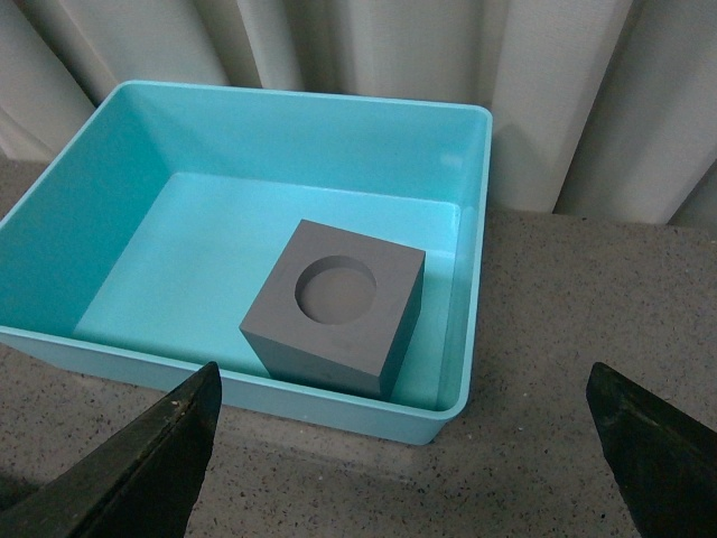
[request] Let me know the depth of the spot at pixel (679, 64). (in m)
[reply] 0.304 metres.
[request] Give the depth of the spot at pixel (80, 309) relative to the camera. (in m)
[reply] It's 0.370 metres away.
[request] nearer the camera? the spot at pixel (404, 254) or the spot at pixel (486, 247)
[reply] The spot at pixel (404, 254) is closer to the camera.
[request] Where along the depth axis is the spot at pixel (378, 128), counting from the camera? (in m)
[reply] Maybe 0.370 metres.
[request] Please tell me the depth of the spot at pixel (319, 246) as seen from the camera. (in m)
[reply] About 0.296 metres.
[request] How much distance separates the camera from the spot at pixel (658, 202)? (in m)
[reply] Roughly 0.375 metres.
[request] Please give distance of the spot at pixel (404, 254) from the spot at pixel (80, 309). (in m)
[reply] 0.279 metres
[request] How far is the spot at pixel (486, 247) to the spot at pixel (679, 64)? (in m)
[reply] 0.184 metres
